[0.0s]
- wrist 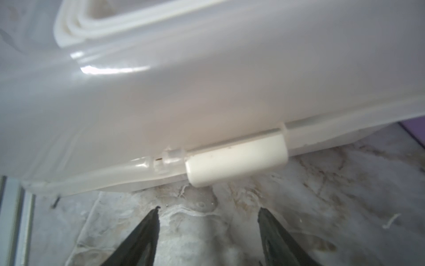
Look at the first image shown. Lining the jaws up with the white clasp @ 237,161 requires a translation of 1.2cm right and 4.6cm up.
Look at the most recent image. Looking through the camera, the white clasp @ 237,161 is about 6.8cm away.
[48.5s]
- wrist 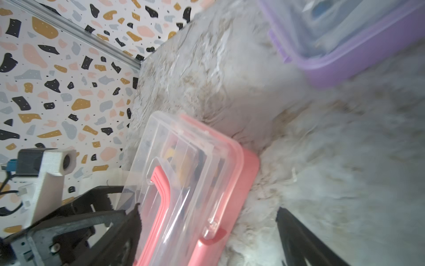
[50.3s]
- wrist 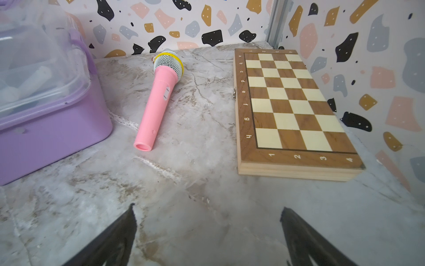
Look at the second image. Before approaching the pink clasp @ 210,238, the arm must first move 0.0cm right and 9.0cm down.
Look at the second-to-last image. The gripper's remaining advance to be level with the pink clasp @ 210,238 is 4.0cm.
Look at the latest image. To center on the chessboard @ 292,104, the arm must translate right.
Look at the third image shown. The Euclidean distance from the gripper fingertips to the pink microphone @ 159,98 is 17.3cm.
